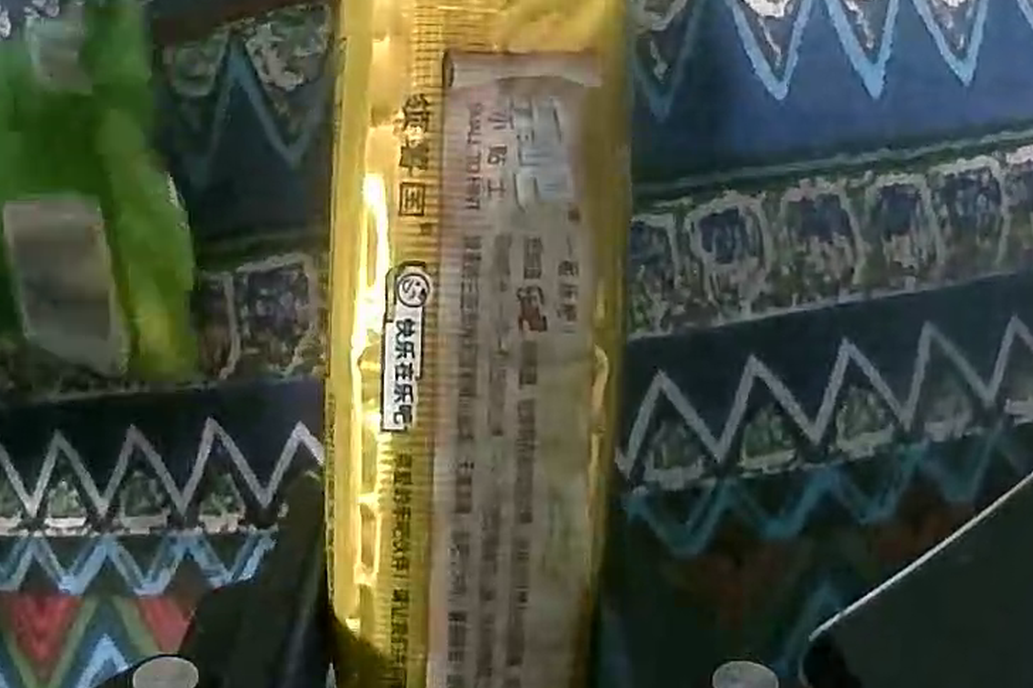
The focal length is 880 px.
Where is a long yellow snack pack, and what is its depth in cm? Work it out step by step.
Position in the image: (481, 377)
Edge pixels: (327, 450), (611, 464)
Apparent size = √((611 - 327)² + (464 - 450)²) = 284 px
True size ≈ 3.1 cm
Depth = focal length × true size / apparent size = 880 × 3.1 / 284 = 9.6 cm
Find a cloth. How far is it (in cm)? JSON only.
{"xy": [991, 235], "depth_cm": 15.4}
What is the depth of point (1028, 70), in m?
0.156
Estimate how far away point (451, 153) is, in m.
0.088
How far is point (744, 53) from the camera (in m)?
0.165
